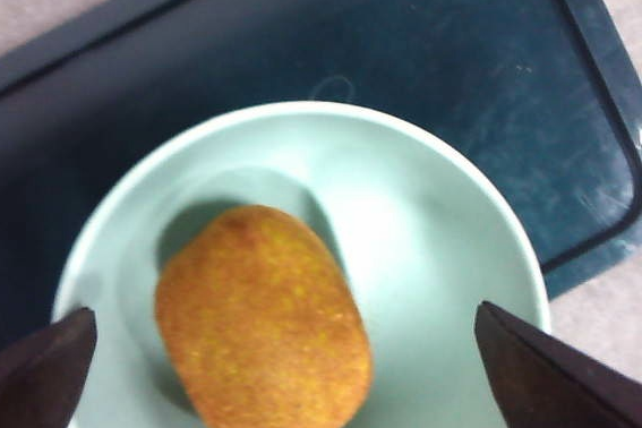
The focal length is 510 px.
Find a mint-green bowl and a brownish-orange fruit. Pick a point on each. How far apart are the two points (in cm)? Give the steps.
Mint-green bowl: pixel (417, 229), depth ~ 17.7 cm
Brownish-orange fruit: pixel (263, 330), depth ~ 13.9 cm
Gap across the image ~ 5.7 cm
Depth gap = 17.7 - 13.9 = 3.8 cm
Straight-line distance = sqrt(gap across the image**2 + depth gap**2) = sqrt(5.7**2 + 3.8**2) = 6.9 cm
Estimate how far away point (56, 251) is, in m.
0.182
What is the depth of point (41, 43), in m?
0.178
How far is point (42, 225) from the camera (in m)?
0.182
